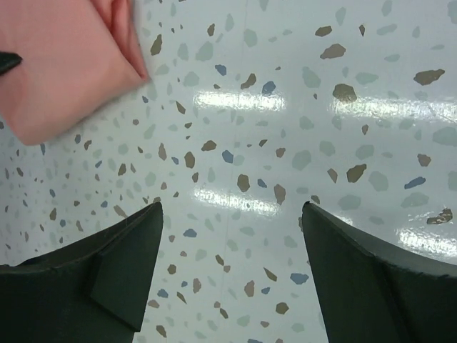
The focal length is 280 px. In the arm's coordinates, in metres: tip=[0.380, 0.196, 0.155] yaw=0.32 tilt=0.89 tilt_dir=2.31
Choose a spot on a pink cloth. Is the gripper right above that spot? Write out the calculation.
Pink cloth: at (78, 48)
Going straight down, the gripper lands at: (297, 183)
Error right in the picture: about -0.252 m
Error up in the picture: about 0.154 m
Picture right, in the arm's axes = (cos(yaw), sin(yaw)) = (cos(0.32), sin(0.32)) = (0.949, 0.315)
Picture up, in the arm's axes = (-sin(yaw), cos(yaw)) = (-0.315, 0.949)
Move = error right * picture right + error up * picture up = -0.252 * (0.949, 0.315) + 0.154 * (-0.315, 0.949) = (-0.288, 0.067) m
Target = tip + move = (0.380, 0.196) + (-0.288, 0.067) = (0.092, 0.263) m
Length of the move = sqrt((-0.288)^2 + 0.067^2) = 0.296 m
Lined up (within 0.02 m)? 0.296 >= 0.02, so no
